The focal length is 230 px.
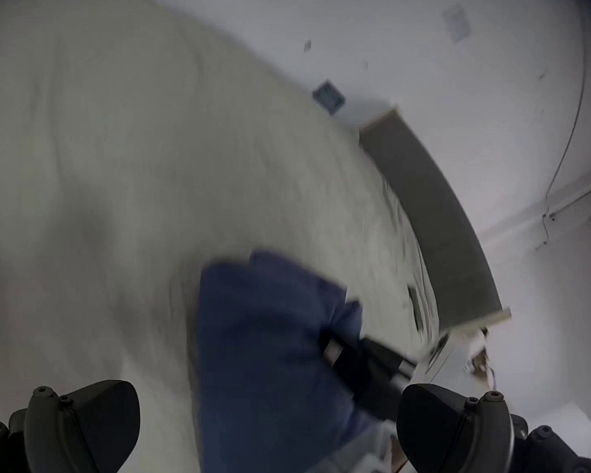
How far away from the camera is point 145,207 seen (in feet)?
0.481

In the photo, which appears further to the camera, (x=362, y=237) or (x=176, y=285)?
(x=362, y=237)

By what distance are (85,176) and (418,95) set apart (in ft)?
5.209

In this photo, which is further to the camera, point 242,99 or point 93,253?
point 242,99

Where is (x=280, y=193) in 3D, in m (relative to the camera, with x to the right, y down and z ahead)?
(-0.019, -0.058, 0.309)

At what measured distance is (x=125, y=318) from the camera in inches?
4.13

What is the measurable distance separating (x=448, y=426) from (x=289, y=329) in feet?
0.477

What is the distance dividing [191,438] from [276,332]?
0.332 ft

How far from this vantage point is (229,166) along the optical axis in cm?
24.6

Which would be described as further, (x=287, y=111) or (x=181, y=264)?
(x=287, y=111)

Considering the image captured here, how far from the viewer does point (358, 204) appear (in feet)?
1.921

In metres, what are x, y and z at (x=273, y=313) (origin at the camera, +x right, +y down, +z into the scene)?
(-0.017, 0.060, 0.176)

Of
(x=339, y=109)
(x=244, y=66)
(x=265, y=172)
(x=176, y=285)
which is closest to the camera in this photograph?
(x=176, y=285)

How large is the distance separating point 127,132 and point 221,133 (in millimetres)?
125

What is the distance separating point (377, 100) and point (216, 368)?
1.454 meters

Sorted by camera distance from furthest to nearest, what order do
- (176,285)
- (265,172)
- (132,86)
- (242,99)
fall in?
(242,99), (265,172), (132,86), (176,285)

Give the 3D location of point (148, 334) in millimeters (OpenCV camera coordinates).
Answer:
(-87, 57, 112)

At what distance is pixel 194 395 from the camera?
11.5 centimetres

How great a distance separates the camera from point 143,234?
137mm

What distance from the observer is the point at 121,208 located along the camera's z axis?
13.1 cm

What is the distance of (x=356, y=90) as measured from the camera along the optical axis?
109.7 centimetres

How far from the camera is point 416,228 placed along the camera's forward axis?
920 millimetres

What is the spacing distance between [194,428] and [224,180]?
21.9 cm
